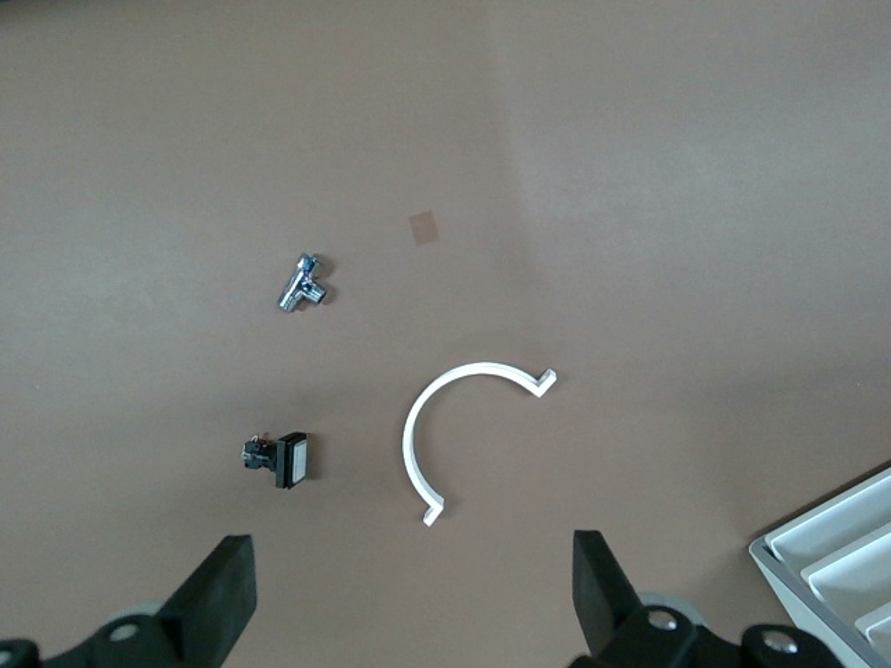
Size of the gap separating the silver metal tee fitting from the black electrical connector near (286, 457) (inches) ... 4.9in
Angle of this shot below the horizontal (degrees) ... 84 deg
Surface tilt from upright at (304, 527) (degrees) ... 90 deg
